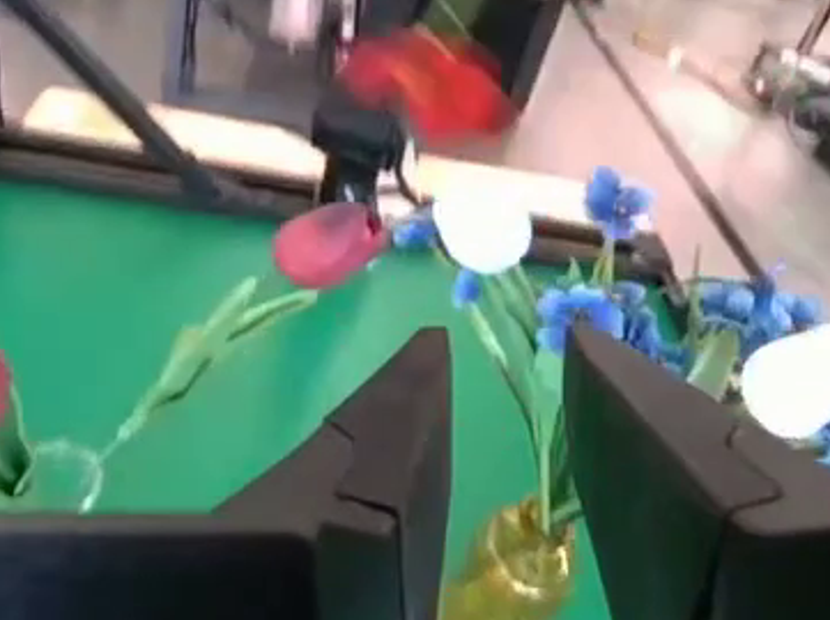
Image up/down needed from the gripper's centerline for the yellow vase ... Down
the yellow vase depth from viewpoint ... 42.7 cm
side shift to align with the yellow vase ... 3.8 cm to the right
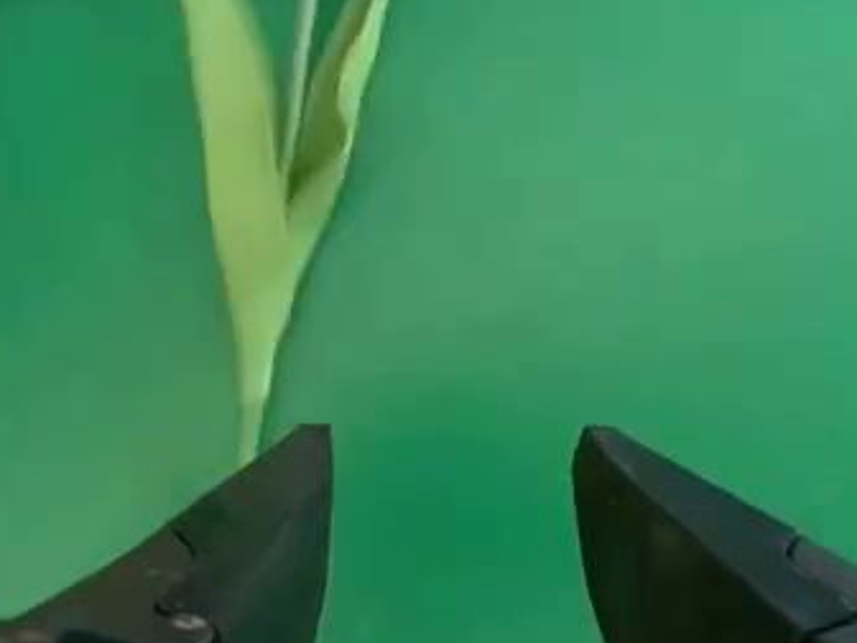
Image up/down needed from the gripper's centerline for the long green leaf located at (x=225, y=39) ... Up
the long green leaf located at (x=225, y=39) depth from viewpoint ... 22.0 cm
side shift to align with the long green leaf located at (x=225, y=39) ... 5.3 cm to the left
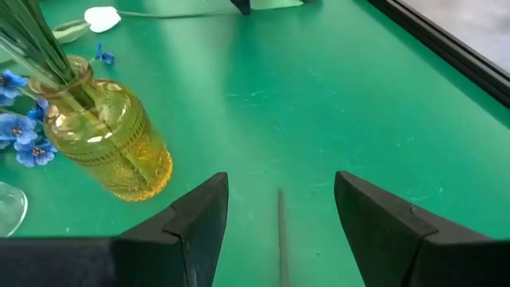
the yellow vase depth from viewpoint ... 16.6 cm
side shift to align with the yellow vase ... 11.0 cm to the left
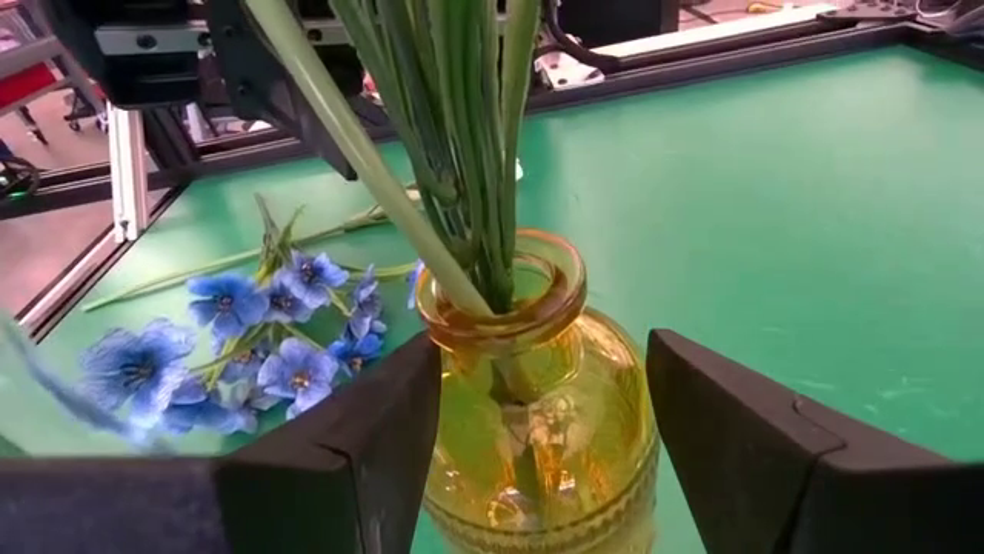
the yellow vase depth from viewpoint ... 10.1 cm
